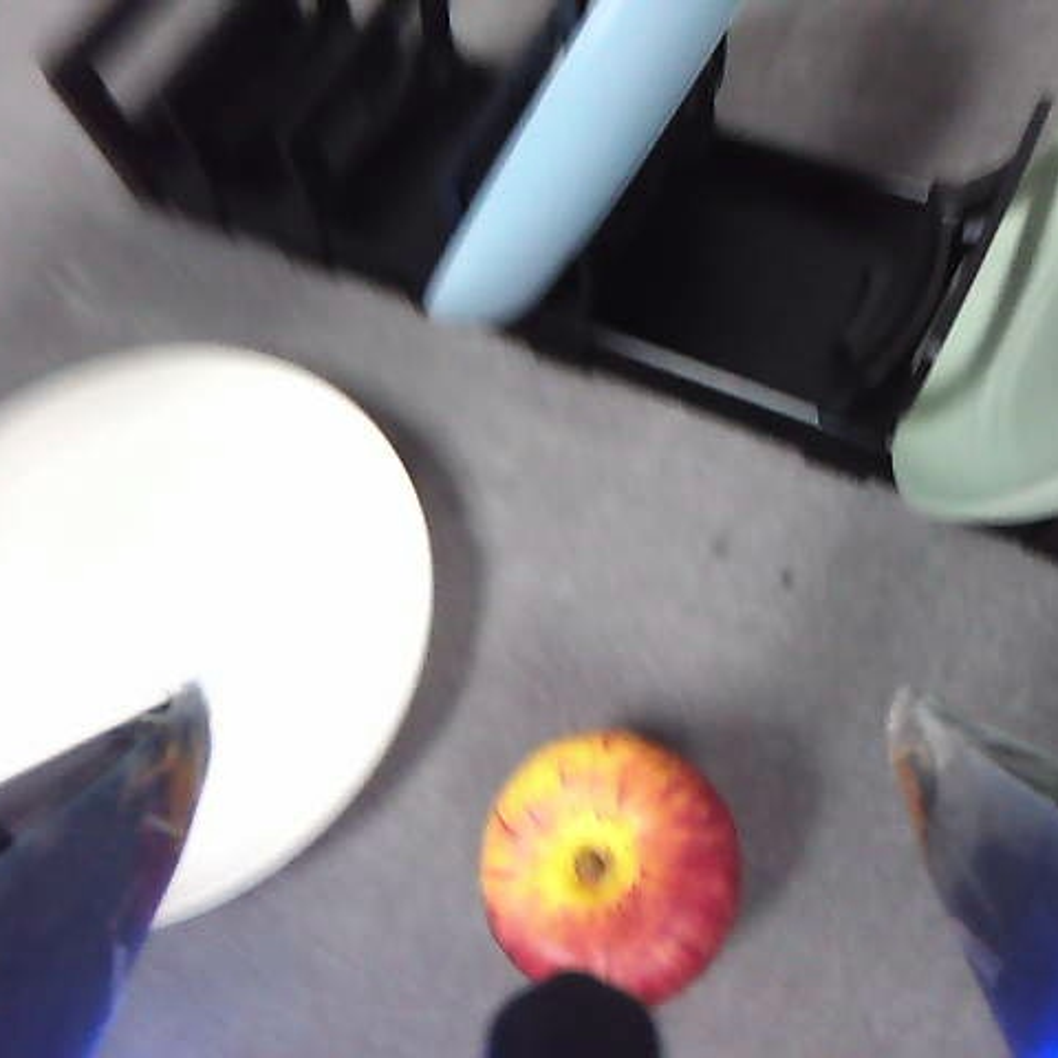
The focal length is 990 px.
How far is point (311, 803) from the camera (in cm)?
30.6
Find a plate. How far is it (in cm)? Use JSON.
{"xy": [175, 516], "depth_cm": 36.4}
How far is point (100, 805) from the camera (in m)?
0.095
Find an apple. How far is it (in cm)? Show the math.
Position in the image: (611, 849)
Edge pixels: (483, 835), (740, 889)
Size in the image = √((740 − 483)² + (889 − 835)²) = 263 px
Actual size ≈ 6.6 cm
Distance from the camera = focal length × actual size ÷ size in the image = 990 × 6.6 ÷ 263 = 24.8 cm
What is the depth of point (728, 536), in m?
0.341
